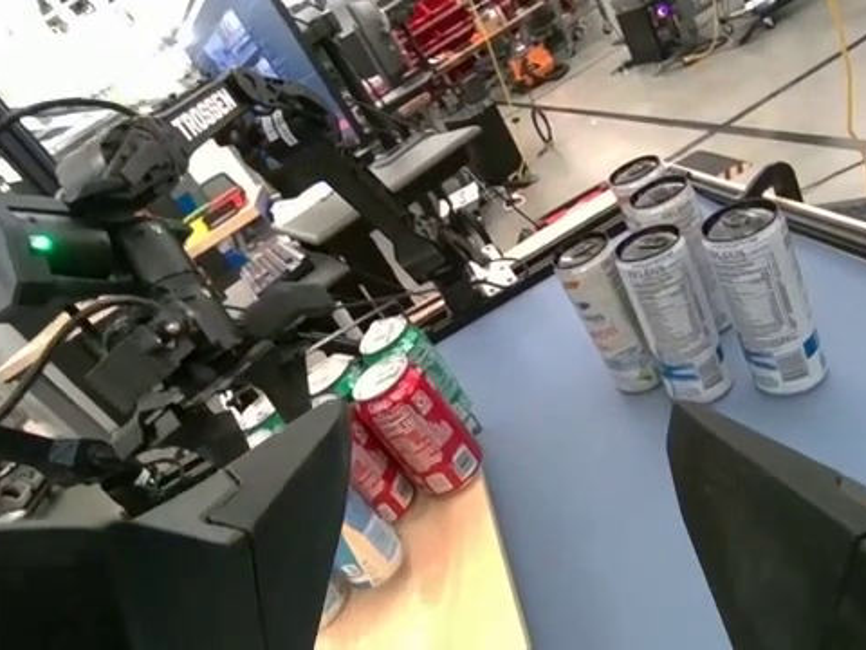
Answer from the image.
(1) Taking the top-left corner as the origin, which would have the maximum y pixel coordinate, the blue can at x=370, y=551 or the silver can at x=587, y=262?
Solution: the blue can
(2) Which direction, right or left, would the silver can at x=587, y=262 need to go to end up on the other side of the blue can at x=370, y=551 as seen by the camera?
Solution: left
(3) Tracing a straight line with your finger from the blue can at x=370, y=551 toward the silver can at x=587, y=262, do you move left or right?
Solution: right
